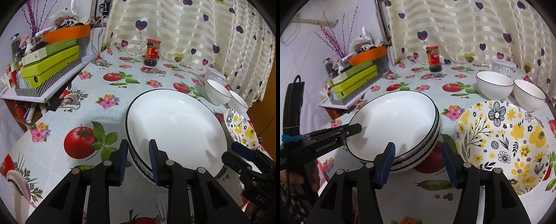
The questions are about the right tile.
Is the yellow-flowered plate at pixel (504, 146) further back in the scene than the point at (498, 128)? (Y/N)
N.

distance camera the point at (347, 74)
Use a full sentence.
Measured from the camera, the point at (347, 74) is 43.5 cm away.

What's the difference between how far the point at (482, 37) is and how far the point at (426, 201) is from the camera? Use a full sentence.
How much farther the point at (482, 37) is than the point at (426, 201) from the camera: 26.6 cm.

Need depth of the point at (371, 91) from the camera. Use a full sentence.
The depth at the point at (371, 91) is 46.5 cm.

